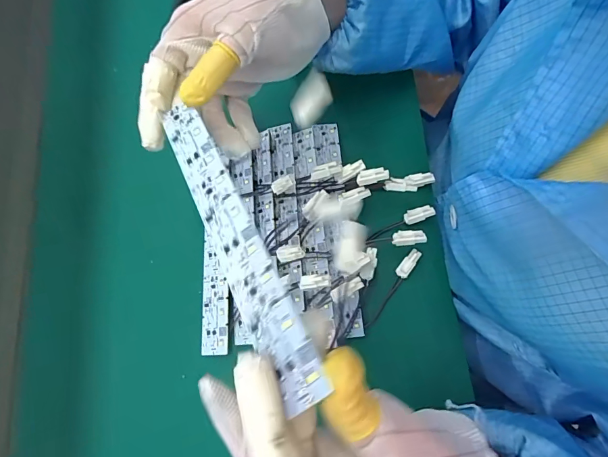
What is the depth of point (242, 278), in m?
0.191
